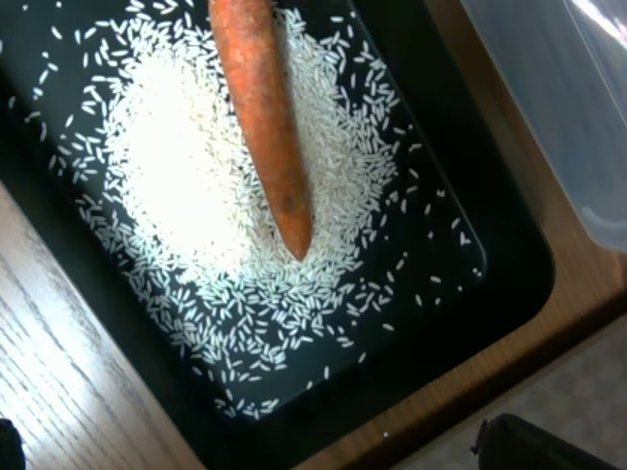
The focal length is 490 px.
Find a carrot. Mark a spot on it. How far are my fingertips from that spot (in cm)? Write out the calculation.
Where the fingertips would meet: pixel (243, 444), depth ≈ 9.5 cm
Carrot: pixel (249, 90), depth ≈ 21.4 cm
Forward = object depth − fingertip depth = 21.4 − 9.5 = 11.9 cm
Right of the fingertips ≈ 0.2 cm
Down from the fingertips ≈ -11.3 cm
Total distance = √(forward² + right² + down²) = √(11.9² + 0.2² + (-11.3)²) = 16.4 cm
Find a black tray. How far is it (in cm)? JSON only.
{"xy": [252, 449], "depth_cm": 25.1}
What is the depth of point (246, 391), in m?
0.26
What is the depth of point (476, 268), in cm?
25.8
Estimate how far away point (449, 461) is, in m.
0.28
